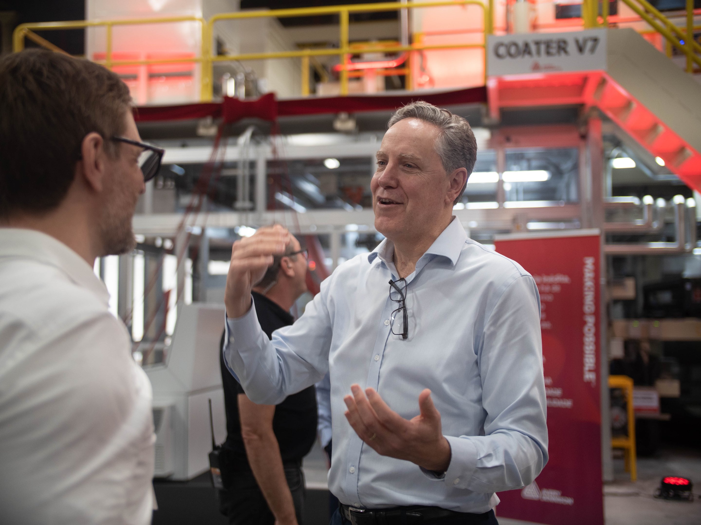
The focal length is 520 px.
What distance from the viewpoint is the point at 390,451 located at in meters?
1.05

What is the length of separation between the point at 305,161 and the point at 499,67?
2664 millimetres

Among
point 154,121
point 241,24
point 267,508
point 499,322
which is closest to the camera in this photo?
point 499,322

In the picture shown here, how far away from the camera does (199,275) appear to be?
704 centimetres

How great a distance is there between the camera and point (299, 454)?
2.19 m

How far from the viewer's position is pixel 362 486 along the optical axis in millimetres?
1316

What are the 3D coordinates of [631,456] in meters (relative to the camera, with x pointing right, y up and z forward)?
(2.84, -1.96, 5.26)

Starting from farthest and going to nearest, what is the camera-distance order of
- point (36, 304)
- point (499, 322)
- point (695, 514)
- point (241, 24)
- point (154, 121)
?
point (241, 24), point (154, 121), point (695, 514), point (499, 322), point (36, 304)

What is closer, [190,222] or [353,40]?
[190,222]

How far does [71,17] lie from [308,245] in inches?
291

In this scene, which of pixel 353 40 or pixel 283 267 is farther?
pixel 353 40

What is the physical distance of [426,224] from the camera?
5.08ft

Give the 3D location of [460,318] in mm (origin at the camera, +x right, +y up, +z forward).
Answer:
(282, -144, 1339)

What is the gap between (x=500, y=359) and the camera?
1244 millimetres

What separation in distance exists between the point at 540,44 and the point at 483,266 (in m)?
3.95

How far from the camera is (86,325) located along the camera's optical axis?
651mm

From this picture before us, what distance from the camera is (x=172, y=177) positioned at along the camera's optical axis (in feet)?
26.3

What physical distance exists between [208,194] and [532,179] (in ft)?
14.1

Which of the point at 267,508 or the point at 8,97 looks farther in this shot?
the point at 267,508

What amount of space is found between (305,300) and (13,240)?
18.0 feet

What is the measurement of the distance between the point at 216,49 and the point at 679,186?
715 cm

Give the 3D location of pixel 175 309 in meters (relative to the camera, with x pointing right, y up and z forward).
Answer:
(-2.27, -0.61, 6.74)

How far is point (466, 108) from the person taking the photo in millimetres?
5504
